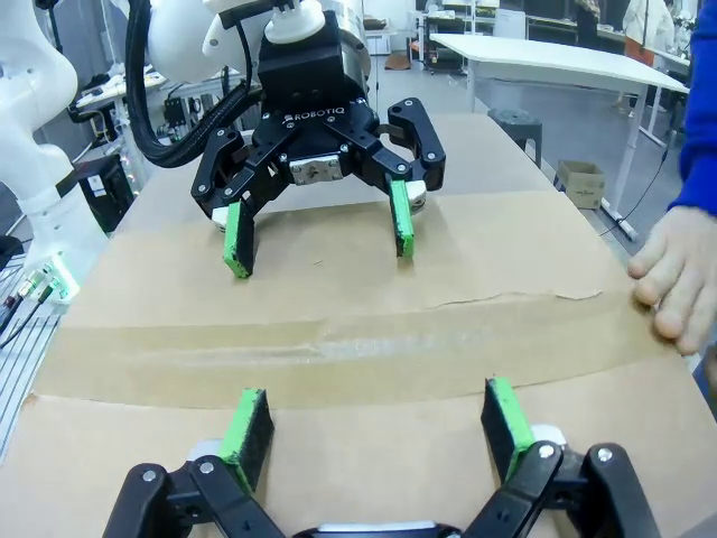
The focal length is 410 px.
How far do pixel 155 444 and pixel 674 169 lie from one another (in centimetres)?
352.2

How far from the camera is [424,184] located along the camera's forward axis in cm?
21.5

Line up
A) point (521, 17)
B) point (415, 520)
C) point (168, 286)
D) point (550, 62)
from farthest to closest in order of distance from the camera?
point (521, 17) > point (550, 62) > point (168, 286) > point (415, 520)

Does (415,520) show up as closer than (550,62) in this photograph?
Yes

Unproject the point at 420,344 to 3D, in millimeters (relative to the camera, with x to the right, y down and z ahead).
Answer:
(28, 30, 181)

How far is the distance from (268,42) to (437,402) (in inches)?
8.84

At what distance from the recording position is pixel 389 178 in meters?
0.222

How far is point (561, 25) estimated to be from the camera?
466.6 cm

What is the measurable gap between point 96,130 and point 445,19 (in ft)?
12.682

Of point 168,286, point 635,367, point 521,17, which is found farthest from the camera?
point 521,17

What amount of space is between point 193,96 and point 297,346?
2038mm

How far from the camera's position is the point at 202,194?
0.225m

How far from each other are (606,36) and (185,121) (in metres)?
5.569

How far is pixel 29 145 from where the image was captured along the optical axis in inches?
15.90

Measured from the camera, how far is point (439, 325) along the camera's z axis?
0.189 meters

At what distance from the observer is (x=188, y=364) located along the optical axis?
0.163 meters

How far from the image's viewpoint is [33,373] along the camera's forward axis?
1.511 ft

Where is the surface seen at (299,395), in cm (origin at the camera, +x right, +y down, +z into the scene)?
(-2.3, 4.5, 15.1)

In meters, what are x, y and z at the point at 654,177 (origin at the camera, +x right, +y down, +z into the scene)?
(2.029, -0.698, 2.191)

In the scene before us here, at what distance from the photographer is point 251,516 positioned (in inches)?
3.13

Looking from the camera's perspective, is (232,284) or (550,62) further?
(550,62)

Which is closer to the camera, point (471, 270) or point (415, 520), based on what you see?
point (415, 520)

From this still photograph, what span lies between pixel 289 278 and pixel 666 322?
0.669ft
